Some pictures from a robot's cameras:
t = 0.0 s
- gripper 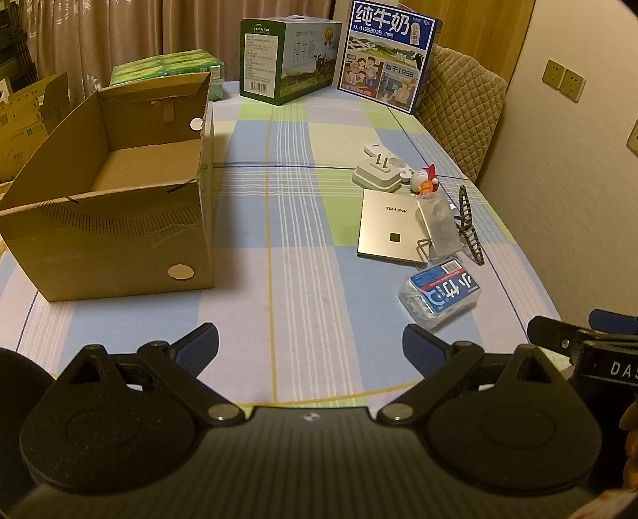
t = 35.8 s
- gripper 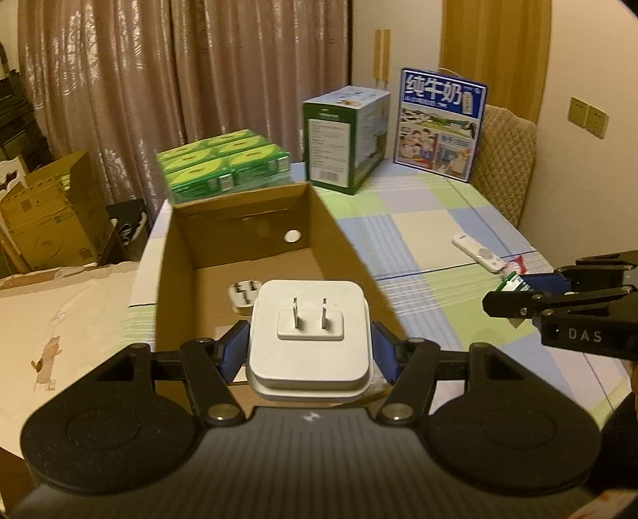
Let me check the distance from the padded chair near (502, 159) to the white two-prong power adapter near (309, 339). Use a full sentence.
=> The actual distance between the padded chair near (502, 159) and the white two-prong power adapter near (309, 339) is close to 997 mm.
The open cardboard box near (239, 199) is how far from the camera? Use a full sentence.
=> The camera is separated from the open cardboard box near (239, 199) by 421 mm.
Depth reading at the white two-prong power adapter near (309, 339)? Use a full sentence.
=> The camera is separated from the white two-prong power adapter near (309, 339) by 128 mm.
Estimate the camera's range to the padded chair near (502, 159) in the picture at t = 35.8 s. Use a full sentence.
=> Looking through the camera, the padded chair near (502, 159) in the picture at t = 35.8 s is about 808 mm away.
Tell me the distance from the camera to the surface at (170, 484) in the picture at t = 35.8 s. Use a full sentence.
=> The camera sees the surface at (170, 484) in the picture at t = 35.8 s at a depth of 36 mm.
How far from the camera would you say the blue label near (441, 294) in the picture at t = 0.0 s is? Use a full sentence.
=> The blue label near (441, 294) in the picture at t = 0.0 s is at a depth of 277 mm.
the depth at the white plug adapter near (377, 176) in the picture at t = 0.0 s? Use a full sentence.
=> From the lens, the white plug adapter near (377, 176) in the picture at t = 0.0 s is about 419 mm away.
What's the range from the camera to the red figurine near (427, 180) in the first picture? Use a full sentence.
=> The camera is separated from the red figurine near (427, 180) in the first picture by 408 mm.
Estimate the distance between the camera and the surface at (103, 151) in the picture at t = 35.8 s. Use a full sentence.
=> The surface at (103, 151) in the picture at t = 35.8 s appears at a camera distance of 1305 mm.
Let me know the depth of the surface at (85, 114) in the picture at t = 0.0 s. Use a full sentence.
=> From the lens, the surface at (85, 114) in the picture at t = 0.0 s is about 320 mm away.
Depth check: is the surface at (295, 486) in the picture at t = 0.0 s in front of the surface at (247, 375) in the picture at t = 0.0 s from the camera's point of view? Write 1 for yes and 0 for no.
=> 1
